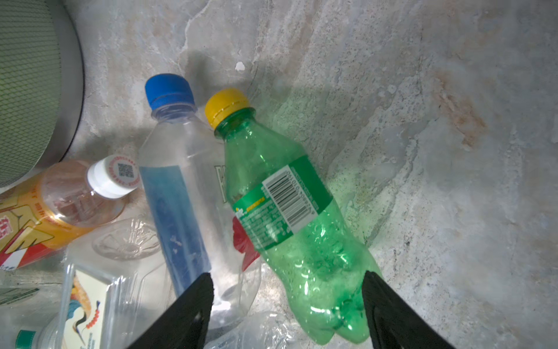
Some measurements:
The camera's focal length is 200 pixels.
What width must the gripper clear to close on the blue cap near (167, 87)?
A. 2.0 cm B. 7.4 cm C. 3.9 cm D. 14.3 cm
A
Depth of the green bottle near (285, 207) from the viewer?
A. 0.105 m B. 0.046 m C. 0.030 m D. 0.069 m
A
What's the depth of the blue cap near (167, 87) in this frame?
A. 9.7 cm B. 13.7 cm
B
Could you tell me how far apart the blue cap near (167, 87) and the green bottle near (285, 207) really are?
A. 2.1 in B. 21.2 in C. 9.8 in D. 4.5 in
D
